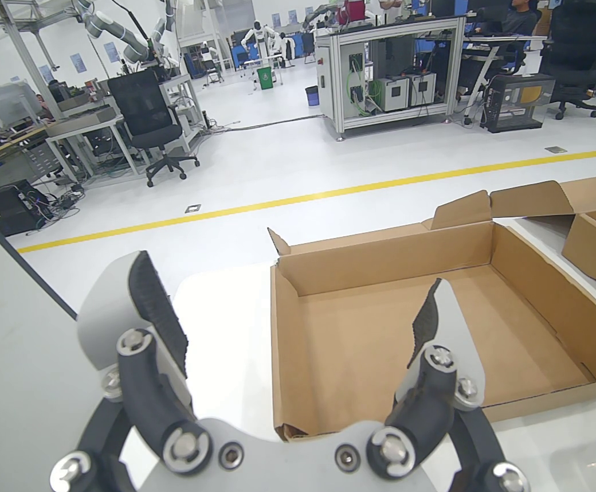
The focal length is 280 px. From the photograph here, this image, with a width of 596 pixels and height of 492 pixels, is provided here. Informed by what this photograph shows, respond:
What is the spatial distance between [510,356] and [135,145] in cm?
326.9

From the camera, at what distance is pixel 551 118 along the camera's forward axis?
2655 mm

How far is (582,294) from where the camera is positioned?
0.263 meters

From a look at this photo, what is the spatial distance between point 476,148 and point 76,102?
4.693 metres

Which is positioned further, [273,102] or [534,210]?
[273,102]

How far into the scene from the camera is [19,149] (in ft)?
9.170

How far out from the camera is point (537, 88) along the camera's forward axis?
2.347 metres

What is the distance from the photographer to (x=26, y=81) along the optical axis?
10.729ft

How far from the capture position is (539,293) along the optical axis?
320mm

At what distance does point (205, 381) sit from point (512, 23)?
3456mm

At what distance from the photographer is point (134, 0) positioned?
11.396 ft

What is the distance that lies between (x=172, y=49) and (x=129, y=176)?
209.9cm

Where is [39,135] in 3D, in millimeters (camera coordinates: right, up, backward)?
(-3083, 1330, -3066)

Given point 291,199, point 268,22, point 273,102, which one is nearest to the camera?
point 291,199

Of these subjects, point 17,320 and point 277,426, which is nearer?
point 277,426

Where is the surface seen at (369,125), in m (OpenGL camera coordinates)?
(0.811, 1.353, -3.190)

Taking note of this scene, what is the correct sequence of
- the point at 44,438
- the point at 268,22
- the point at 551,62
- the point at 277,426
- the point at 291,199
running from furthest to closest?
the point at 268,22 > the point at 551,62 > the point at 291,199 > the point at 44,438 > the point at 277,426

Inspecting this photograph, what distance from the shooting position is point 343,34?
2520mm

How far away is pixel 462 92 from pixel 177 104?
3292mm

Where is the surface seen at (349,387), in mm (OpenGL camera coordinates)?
(56, -154, -288)

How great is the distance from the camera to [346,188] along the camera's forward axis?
216.1 centimetres

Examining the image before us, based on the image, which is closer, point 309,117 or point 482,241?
point 482,241

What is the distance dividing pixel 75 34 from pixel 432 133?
4613mm
